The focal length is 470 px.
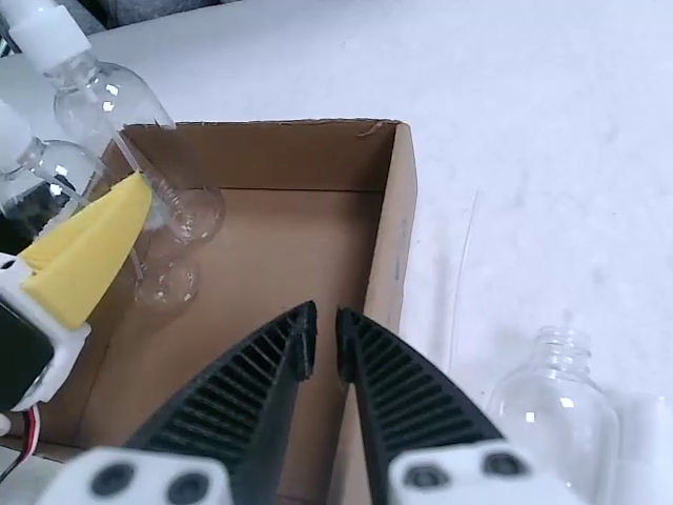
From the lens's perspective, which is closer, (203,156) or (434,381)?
(434,381)

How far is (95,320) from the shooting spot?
0.29 metres

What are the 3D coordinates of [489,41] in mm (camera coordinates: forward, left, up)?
(380, -114, 169)

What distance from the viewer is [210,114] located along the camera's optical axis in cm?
39.7

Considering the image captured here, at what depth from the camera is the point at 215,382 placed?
0.347ft

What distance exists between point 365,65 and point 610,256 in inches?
9.41

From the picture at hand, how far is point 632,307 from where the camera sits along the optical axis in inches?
10.13

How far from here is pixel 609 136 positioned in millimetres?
316

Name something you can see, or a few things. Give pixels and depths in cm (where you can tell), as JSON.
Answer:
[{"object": "topless clear bottle", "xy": [552, 405]}, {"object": "box floor", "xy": [273, 274], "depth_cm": 29.7}]

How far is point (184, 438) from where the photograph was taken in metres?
0.09

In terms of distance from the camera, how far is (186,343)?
28.6cm

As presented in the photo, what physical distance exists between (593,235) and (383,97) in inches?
7.25

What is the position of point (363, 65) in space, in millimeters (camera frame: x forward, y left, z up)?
(393, -14, 155)

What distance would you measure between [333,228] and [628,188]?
7.24 inches

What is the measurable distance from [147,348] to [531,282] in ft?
0.76

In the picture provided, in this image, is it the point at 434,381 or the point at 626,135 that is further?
the point at 626,135

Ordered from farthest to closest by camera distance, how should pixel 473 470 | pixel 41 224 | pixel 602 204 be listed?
pixel 602 204, pixel 41 224, pixel 473 470

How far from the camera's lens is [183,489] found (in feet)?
0.24
